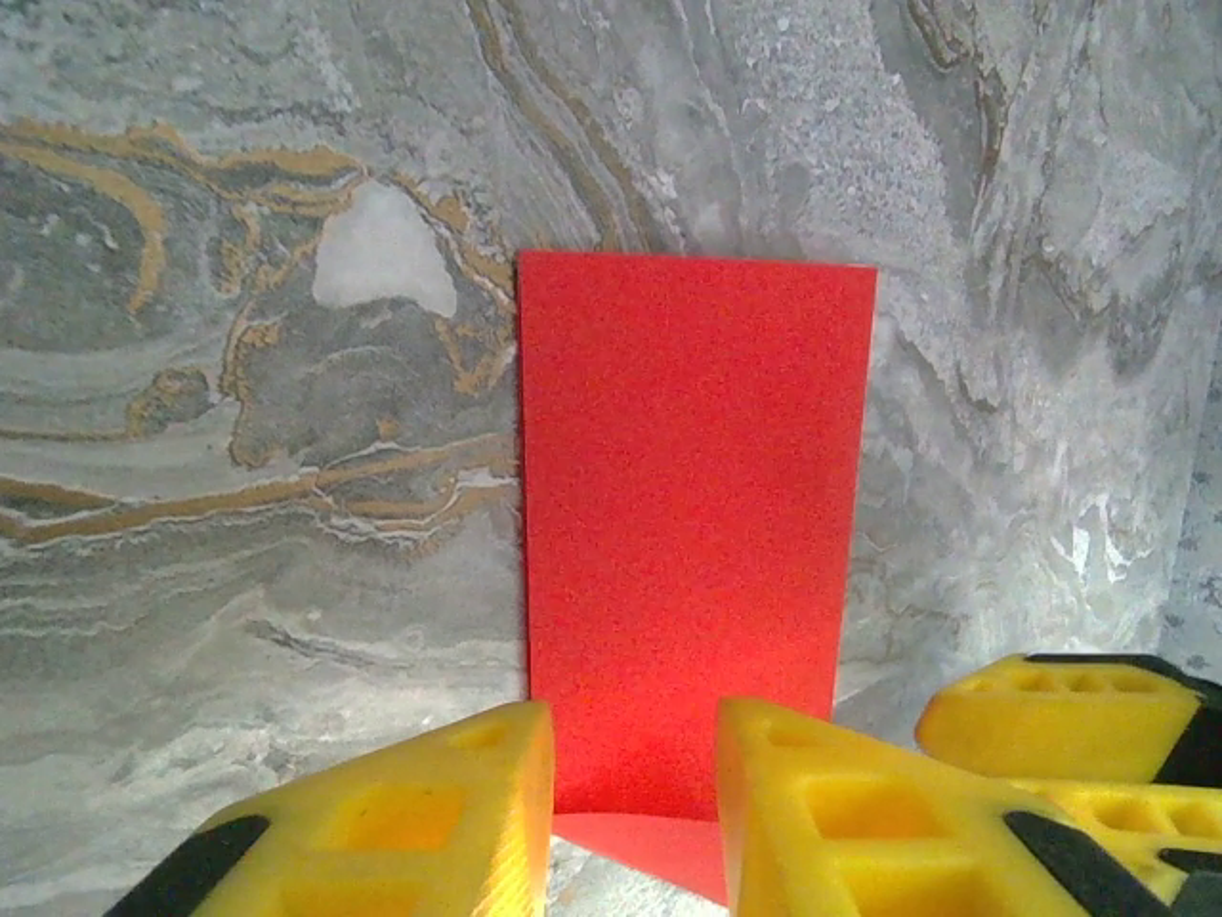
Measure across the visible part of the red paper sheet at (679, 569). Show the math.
True size ≈ 13.4 cm
Edges: (662, 875), (697, 259)
Size in the image = √((697 - 662)² + (875 - 259)²) = 617 px
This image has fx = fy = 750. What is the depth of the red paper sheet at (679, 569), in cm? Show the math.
Depth = focal length × true size / size in the image = 750 × 13.4 / 617 = 16.3 cm
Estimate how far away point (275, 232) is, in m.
0.095
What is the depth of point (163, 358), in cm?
8.8
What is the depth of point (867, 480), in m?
0.207
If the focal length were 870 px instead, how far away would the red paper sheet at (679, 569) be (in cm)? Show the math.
Depth = focal length × true size / size in the image = 870 × 13.4 / 617 = 18.9 cm
